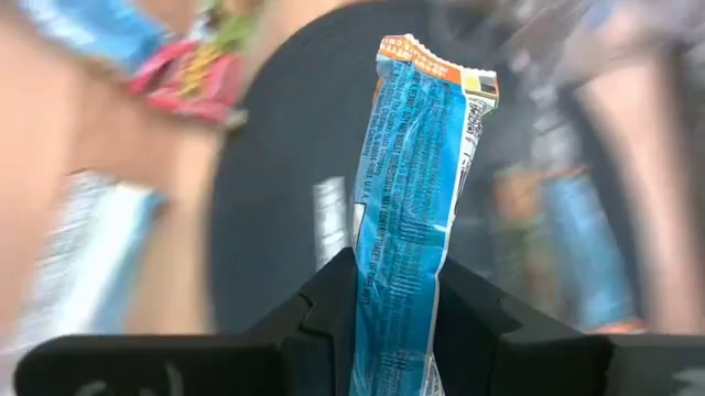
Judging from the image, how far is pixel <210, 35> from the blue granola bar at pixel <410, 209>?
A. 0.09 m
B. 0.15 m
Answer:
B. 0.15 m
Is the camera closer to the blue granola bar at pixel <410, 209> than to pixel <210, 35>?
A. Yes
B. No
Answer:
A. Yes
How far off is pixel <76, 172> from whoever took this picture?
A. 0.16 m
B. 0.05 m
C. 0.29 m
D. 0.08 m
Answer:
A. 0.16 m
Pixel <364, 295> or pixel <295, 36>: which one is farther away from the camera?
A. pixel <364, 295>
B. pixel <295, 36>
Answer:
B. pixel <295, 36>
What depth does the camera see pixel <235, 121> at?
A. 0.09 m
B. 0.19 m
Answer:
B. 0.19 m
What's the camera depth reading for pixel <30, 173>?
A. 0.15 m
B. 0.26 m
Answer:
A. 0.15 m
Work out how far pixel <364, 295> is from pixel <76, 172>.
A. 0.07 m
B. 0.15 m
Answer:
B. 0.15 m
